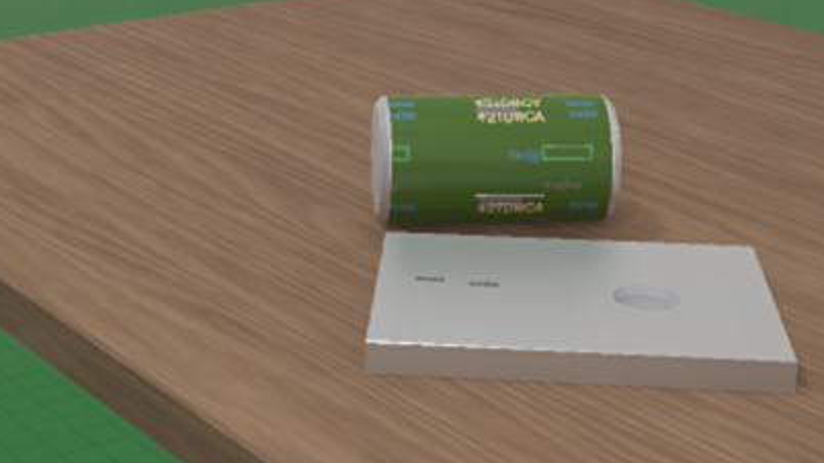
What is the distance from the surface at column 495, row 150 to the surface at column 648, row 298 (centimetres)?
12.6 centimetres.
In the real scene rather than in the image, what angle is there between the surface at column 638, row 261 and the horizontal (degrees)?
0°.
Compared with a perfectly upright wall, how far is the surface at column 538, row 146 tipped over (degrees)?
28°.
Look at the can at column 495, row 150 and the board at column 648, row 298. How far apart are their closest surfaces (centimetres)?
2.9 centimetres.
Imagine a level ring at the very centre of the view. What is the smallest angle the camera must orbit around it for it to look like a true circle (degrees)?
70°.
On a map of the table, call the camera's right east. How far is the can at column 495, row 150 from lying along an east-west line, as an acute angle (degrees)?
6°.
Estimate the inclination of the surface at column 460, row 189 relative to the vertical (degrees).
11°.
